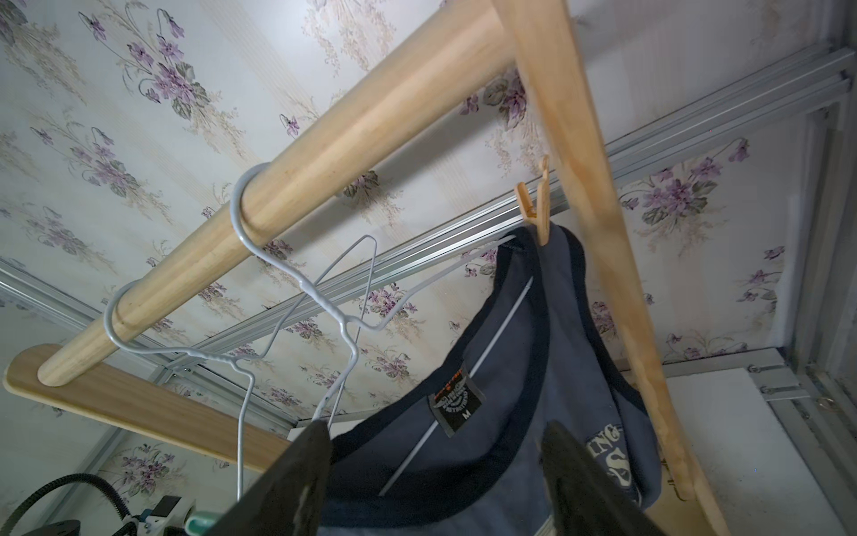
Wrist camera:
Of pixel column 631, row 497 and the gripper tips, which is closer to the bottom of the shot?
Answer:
Pixel column 631, row 497 is closer to the bottom edge than the gripper tips.
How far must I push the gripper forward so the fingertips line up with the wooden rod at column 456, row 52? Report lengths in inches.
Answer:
Close to 2.3 inches.
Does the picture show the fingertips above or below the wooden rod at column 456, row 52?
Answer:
The fingertips appear below the wooden rod at column 456, row 52 in the picture.
